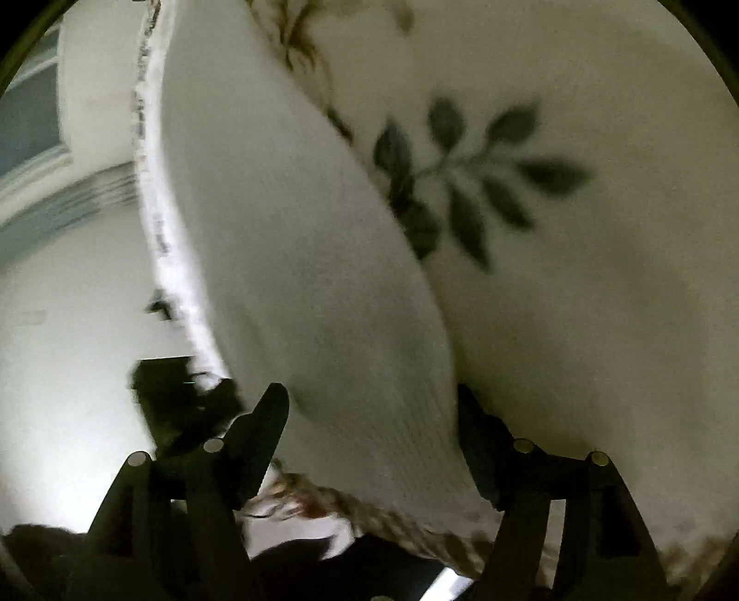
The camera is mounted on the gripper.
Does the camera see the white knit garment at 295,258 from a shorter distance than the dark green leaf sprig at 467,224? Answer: Nope.
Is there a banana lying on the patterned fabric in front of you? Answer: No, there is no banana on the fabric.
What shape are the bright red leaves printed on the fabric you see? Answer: The leaves are dark green, and oval with pointed tips.
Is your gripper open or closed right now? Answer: It is open.
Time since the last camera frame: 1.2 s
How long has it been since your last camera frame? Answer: It has been 1.2 seconds since my last camera frame.
